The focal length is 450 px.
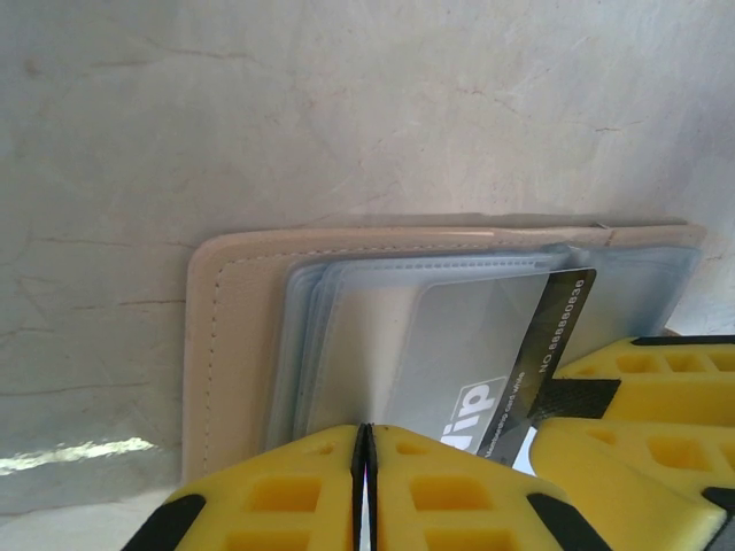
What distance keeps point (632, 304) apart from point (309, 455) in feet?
0.37

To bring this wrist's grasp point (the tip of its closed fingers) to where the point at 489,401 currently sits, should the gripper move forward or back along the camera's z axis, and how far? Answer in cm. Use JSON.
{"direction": "forward", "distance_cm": 2.2}

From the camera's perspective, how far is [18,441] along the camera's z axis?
0.07 meters

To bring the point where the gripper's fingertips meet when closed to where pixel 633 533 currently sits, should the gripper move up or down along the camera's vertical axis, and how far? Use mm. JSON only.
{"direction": "down", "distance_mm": 18}

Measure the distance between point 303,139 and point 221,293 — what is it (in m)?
0.03

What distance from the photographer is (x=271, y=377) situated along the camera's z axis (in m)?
0.08

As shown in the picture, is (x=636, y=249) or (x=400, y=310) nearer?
(x=400, y=310)

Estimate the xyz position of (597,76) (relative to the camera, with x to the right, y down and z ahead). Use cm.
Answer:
(4.7, -4.0, 8.9)

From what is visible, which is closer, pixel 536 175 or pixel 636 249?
pixel 536 175

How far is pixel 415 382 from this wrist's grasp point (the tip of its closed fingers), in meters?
0.02

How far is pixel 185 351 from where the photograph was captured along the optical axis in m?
0.07

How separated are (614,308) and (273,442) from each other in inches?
4.14

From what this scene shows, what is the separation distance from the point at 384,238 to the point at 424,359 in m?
0.03

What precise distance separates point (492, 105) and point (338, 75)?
0.03 m

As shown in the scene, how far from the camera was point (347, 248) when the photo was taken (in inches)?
2.99

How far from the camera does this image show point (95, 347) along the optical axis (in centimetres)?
6.4

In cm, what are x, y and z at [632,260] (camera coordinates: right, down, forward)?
(7.7, -0.5, 12.6)

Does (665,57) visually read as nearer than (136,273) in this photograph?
No

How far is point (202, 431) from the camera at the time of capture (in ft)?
0.26

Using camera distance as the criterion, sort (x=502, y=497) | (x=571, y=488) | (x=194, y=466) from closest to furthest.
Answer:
1. (x=502, y=497)
2. (x=194, y=466)
3. (x=571, y=488)

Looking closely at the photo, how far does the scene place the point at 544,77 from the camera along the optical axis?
0.268ft

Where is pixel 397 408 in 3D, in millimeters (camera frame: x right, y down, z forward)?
(8, 28, 98)

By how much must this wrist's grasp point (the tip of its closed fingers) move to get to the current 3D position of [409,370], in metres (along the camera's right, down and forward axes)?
(0.009, -0.016, 0.001)

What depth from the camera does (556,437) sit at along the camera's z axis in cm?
11.0

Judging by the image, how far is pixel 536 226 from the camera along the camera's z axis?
103 millimetres

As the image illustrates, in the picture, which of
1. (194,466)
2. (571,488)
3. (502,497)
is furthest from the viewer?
(571,488)

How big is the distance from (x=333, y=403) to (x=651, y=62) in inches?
3.83
